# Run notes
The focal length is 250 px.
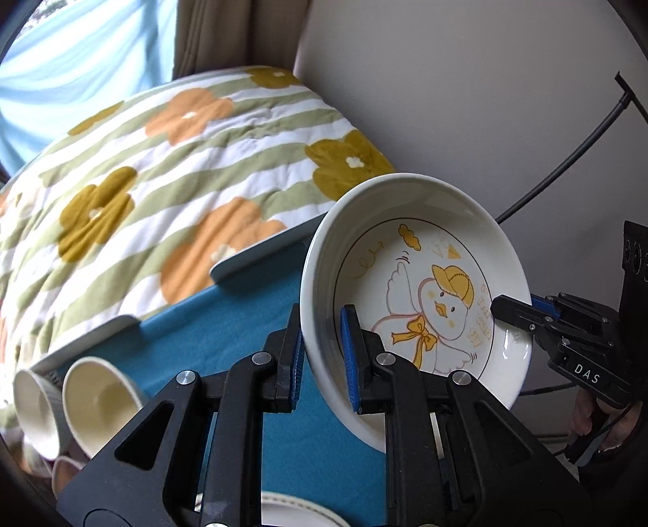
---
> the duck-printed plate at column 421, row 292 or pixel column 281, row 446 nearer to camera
The duck-printed plate at column 421, row 292
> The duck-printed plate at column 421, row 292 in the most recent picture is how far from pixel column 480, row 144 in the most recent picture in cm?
Approx. 60.4 centimetres
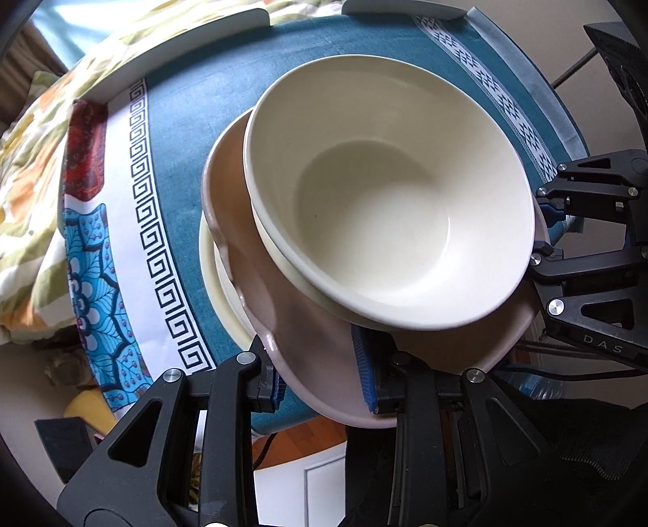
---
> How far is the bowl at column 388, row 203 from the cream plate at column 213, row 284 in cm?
Approx. 12.7 centimetres
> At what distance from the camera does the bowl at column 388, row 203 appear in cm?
Approx. 12.0 centimetres
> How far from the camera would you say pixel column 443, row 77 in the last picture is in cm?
Approx. 26.6 centimetres
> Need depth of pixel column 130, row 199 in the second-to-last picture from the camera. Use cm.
Approx. 51.0 centimetres
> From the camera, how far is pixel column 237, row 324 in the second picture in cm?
Approx. 16.1 centimetres
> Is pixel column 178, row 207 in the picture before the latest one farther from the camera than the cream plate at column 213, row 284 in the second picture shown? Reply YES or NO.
YES
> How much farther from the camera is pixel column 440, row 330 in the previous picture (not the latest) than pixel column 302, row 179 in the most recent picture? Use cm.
3.6 centimetres
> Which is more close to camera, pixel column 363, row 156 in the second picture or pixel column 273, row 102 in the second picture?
Pixel column 273, row 102 in the second picture
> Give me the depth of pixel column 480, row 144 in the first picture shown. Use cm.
Approx. 53.2 centimetres
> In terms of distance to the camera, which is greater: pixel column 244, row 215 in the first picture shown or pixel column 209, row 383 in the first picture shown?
Pixel column 244, row 215 in the first picture shown
